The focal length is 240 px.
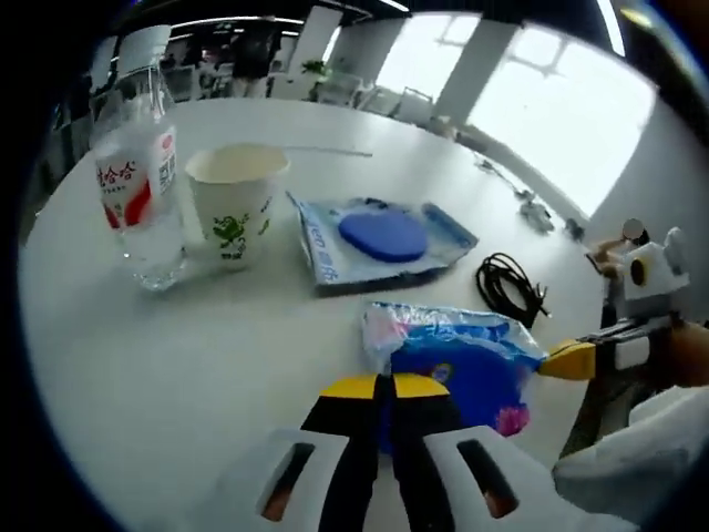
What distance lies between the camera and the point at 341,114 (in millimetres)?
691

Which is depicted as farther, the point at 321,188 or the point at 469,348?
the point at 321,188

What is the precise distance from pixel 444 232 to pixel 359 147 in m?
0.301

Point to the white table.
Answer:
(199, 355)

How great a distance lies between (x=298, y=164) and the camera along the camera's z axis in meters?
0.315

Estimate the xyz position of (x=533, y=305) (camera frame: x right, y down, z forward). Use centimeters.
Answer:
(21.6, 4.5, 27.3)

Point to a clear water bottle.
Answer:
(139, 188)

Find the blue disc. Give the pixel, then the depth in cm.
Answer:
(382, 238), 23.9 cm

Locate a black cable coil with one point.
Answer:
(512, 286)

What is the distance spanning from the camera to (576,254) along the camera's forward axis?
2.393ft

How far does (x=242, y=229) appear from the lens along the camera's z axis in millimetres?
137

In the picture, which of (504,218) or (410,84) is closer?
(504,218)

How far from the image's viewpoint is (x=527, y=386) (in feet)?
0.621

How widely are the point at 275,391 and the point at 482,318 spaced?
156 millimetres

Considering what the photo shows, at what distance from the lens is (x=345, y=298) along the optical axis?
0.613 ft

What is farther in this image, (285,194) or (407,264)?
(285,194)

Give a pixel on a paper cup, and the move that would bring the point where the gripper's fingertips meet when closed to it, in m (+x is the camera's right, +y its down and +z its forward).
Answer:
(235, 205), offset (-0.084, -0.091, -0.005)

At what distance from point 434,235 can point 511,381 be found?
202 mm

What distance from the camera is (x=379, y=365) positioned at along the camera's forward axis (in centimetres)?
12.5

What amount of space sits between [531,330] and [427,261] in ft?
0.564

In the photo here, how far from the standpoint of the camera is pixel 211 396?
3.91 inches

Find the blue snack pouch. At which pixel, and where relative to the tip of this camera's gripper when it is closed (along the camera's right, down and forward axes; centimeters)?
[460, 360], offset (5.2, 0.2, 0.5)

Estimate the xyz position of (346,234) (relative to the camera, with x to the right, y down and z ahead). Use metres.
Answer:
(-0.030, -0.038, 0.226)
